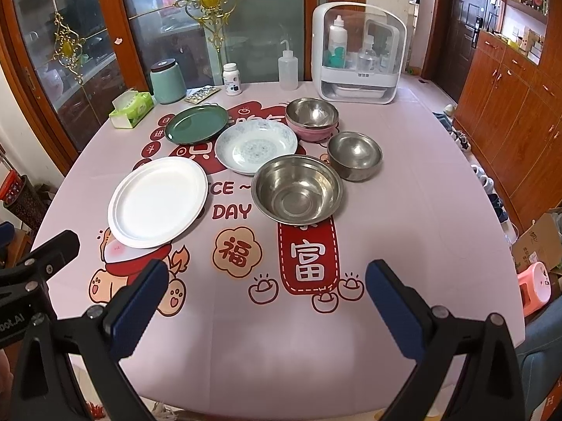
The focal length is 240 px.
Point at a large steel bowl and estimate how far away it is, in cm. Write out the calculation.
Position in the image: (297, 189)
Edge pixels: (251, 185), (343, 194)
Apparent size = √((343 - 251)² + (194 - 185)²) = 92 px
True size ≈ 15.3 cm
Depth = focal length × true size / apparent size = 240 × 15.3 / 92 = 39.9 cm
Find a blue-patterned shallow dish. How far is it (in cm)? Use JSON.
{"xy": [256, 147], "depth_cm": 52.5}
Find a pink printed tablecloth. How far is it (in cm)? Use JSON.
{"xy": [266, 344], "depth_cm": 28.1}
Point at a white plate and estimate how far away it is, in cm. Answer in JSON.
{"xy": [157, 201], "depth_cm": 45.0}
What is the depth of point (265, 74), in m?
0.78
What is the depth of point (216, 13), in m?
0.59
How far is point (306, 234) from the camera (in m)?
0.39
